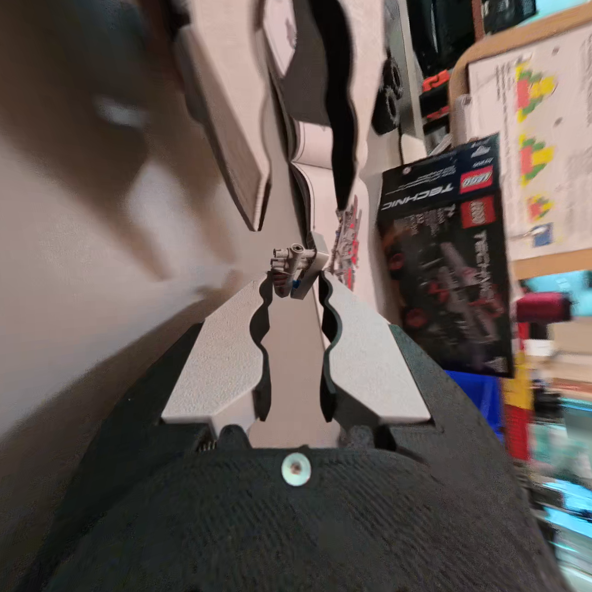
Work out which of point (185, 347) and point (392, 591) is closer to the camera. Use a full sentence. For point (185, 347) versus point (392, 591), closer to the camera is point (392, 591).
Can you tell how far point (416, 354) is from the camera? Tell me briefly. Looking through the camera, point (416, 354) is about 81 millimetres away.
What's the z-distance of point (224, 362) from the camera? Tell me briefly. The distance from the camera to point (224, 362) is 78 millimetres.
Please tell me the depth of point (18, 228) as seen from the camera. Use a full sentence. The distance between the camera and point (18, 228) comes out to 102 millimetres.
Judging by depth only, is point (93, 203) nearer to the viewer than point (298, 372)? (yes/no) Yes.
